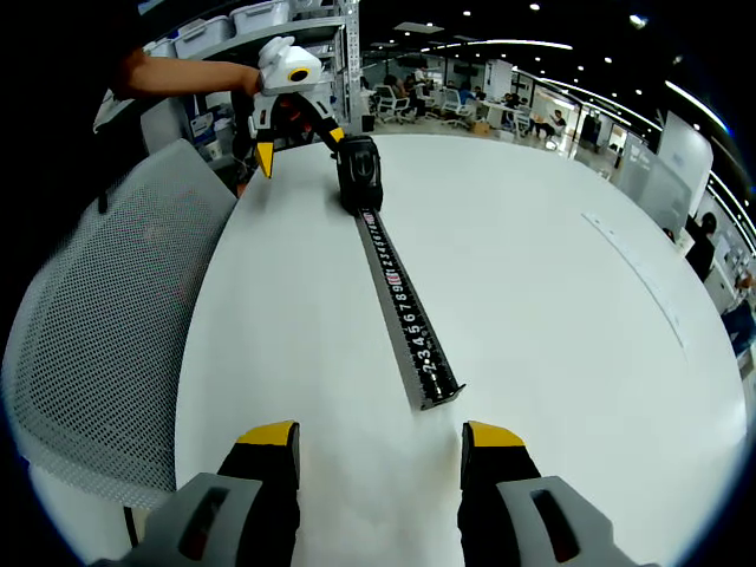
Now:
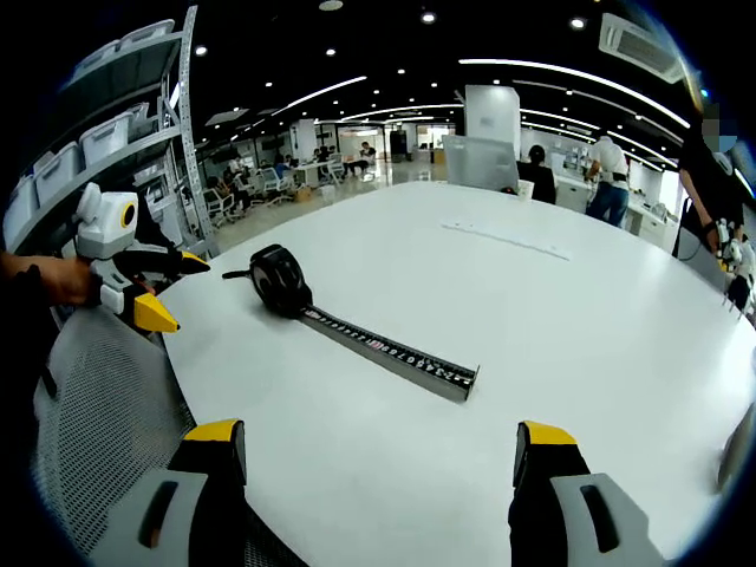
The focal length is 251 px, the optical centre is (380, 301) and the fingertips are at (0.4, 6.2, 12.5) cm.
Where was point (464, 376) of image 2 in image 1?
[443, 382]
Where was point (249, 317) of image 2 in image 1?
[321, 195]
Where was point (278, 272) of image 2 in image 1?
[351, 161]
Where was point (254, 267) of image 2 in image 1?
[337, 150]
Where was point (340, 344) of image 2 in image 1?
[367, 259]
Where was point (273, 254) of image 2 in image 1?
[357, 145]
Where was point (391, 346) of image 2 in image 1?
[405, 290]
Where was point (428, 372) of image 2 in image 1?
[411, 347]
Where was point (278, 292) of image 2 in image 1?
[346, 182]
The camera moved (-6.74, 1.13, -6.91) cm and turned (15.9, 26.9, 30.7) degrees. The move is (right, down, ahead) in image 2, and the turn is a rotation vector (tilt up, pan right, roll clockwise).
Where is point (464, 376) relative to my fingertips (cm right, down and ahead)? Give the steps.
In image 1: (443, 382)
Lens distortion: small
With the camera's turn undone = (443, 382) rotated by (-15.9, -26.9, -30.7) degrees = (383, 443)
Disparity in x = 383 - 464 = -81 px
Pixels from centre = 383 - 380 = 3 px
Depth = (focal length × move right - pixels from centre × move ahead) / disparity = (251 × (-6.74) - 3 × (-6.91)) / (-81) = (-1691.74 - (-20.73)) / (-81) = -1671.01 / (-81) = 20.6 cm
Right of the camera ≈ 7.4 cm
Down from the camera ≈ 6.6 cm
From the fingertips = (right, down, depth) - fingertips = (7.4, 6.6, 20.6) - (0.4, 6.2, 12.5) = (7.0, 0.4, 8.1) cm
Would the fingertips close on that exact spot? no
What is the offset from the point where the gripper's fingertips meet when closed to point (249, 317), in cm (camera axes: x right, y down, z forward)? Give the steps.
In image 1: (321, 195)
Lens distortion: small
With the camera's turn undone = (321, 195) rotated by (-15.9, -26.9, -30.7) degrees = (140, 339)
Disparity in x = 140 - 249 = -109 px
Pixels from centre = 140 - 380 = -240 px
Depth = (focal length × move right - pixels from centre × move ahead) / disparity = (251 × (-6.74) - (-240) × (-6.91)) / (-109) = (-1691.74 - 1658.4) / (-109) = -3350.14 / (-109) = 30.7 cm
Right of the camera ≈ -17.8 cm
Down from the camera ≈ 2.1 cm
From the fingertips = (right, down, depth) - fingertips = (-17.8, 2.1, 30.7) - (0.4, 6.2, 12.5) = (-18.2, -4.1, 18.2) cm
Would the fingertips close on that exact spot? no
